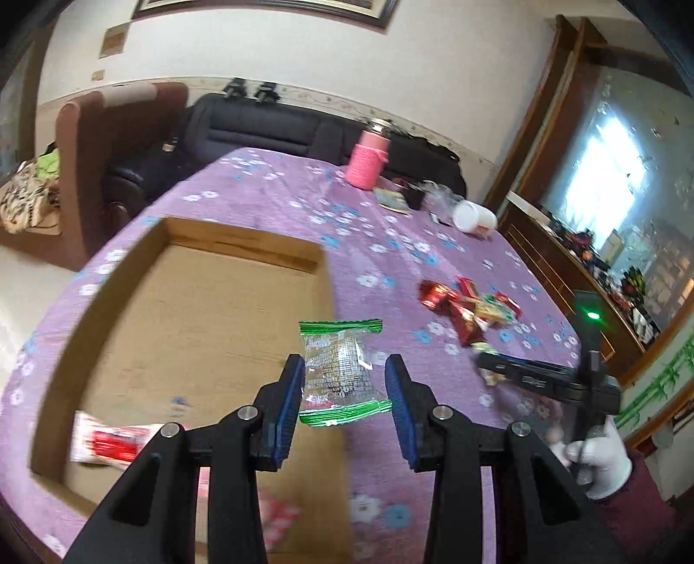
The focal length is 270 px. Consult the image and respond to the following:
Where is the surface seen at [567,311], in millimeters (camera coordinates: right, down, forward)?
(985, 86, 878)

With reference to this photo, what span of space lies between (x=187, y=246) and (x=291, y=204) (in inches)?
8.35

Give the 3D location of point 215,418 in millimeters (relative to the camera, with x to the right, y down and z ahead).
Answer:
(-93, 91, 159)

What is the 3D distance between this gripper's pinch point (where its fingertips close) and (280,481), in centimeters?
10.4

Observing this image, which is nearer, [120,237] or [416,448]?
[416,448]

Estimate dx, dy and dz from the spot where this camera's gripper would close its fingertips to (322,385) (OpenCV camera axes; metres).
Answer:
(-0.010, 0.010, -0.010)

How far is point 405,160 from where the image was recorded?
147.0cm

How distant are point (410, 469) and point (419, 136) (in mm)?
1902

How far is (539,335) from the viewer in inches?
16.44

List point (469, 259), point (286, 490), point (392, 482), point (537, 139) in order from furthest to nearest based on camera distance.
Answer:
1. point (537, 139)
2. point (469, 259)
3. point (392, 482)
4. point (286, 490)

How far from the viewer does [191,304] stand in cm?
22.7

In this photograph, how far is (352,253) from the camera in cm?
38.7

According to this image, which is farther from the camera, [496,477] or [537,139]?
[537,139]

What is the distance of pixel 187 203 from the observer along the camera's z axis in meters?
0.342

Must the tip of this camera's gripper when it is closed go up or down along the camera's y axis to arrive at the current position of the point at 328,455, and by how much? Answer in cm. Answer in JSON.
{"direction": "down", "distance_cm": 7.6}

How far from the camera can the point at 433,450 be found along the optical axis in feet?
0.209

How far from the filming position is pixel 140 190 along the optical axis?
0.866 meters

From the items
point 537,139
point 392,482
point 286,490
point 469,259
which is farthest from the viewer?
point 537,139

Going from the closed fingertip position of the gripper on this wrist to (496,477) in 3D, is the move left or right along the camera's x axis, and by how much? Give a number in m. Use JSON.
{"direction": "right", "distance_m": 0.046}

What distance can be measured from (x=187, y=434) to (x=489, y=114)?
2227mm

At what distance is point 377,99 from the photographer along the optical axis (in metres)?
1.400

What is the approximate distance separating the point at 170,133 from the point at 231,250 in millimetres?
1590

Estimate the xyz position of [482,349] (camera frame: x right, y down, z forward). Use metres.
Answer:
(0.185, 0.078, 0.319)

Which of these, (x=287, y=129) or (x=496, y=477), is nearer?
(x=496, y=477)

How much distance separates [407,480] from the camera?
0.558ft

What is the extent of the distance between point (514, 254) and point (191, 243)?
820mm

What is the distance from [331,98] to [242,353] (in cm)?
173.9
